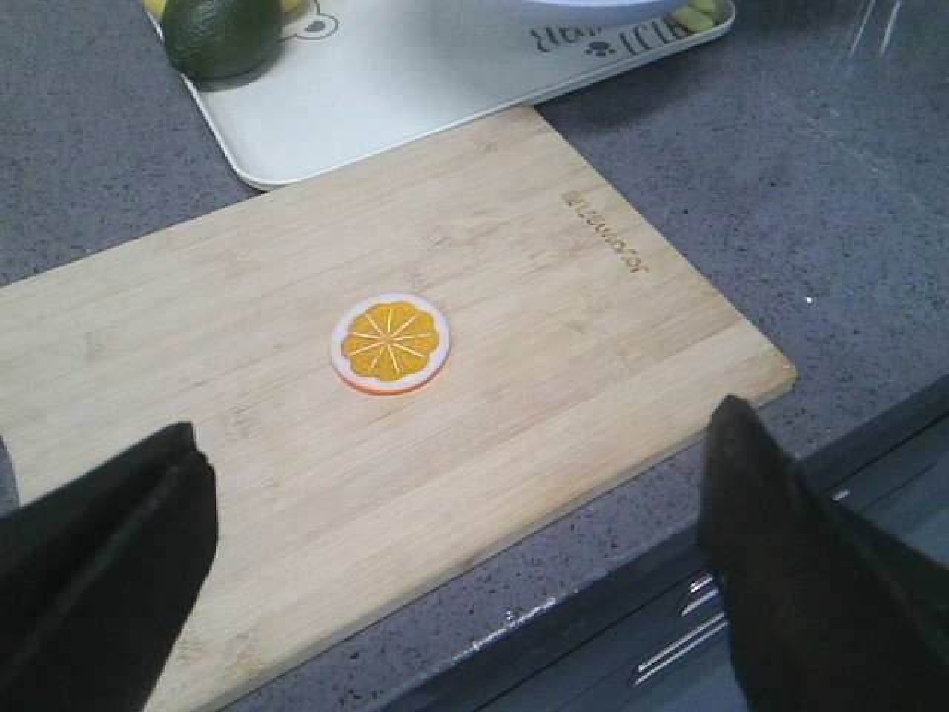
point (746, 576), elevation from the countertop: 0.20 metres.
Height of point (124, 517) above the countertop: 0.21 metres.
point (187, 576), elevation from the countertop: 0.20 metres.
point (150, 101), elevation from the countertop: 0.00 metres.
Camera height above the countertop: 0.29 metres.
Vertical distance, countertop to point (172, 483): 0.21 metres.
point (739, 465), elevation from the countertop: 0.20 metres.
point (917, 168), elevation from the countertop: 0.00 metres.
